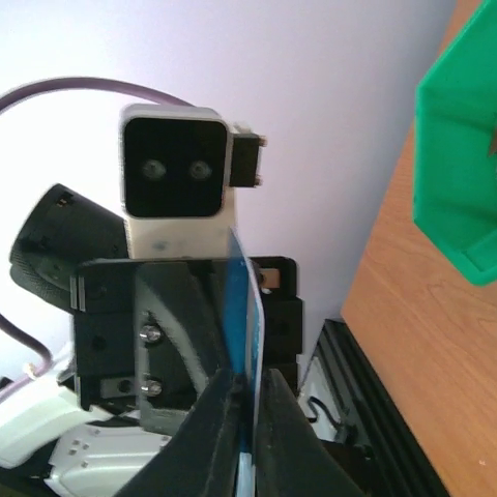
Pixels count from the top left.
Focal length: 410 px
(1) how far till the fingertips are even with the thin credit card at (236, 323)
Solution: About 0.9 inches.
